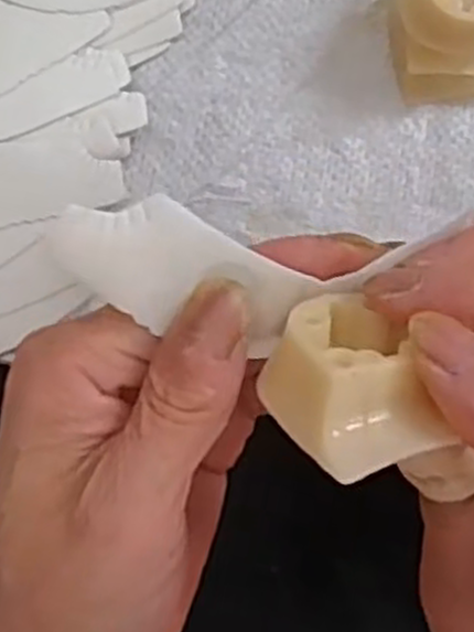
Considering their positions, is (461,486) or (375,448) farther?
(461,486)

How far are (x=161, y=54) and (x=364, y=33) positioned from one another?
3.01 inches

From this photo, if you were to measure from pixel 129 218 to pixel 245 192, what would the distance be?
13.2cm

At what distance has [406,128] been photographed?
30.8cm

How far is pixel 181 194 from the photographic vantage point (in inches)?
11.98

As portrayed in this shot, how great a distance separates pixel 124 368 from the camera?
0.639ft

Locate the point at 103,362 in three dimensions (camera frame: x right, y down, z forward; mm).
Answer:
(-30, 10, 195)

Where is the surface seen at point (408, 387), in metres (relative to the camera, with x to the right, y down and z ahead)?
(0.032, 0.013, 0.169)

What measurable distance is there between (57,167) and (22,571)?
5.77 inches

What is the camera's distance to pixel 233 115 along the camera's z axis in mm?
306

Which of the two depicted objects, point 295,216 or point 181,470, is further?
point 295,216

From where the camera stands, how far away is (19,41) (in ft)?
0.976

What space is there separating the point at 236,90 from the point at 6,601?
187 millimetres

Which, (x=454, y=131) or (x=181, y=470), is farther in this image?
(x=454, y=131)

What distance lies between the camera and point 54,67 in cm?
29.8

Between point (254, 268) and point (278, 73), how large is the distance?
0.144 meters

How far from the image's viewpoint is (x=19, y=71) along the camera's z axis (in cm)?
29.6

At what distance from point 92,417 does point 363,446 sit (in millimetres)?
63

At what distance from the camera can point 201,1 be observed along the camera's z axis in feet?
1.013

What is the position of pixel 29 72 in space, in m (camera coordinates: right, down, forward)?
(-0.075, -0.087, 0.297)

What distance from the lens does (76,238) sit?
0.178 metres

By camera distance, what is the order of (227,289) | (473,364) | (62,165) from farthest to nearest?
1. (62,165)
2. (227,289)
3. (473,364)

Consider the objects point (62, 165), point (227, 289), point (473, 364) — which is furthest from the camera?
point (62, 165)
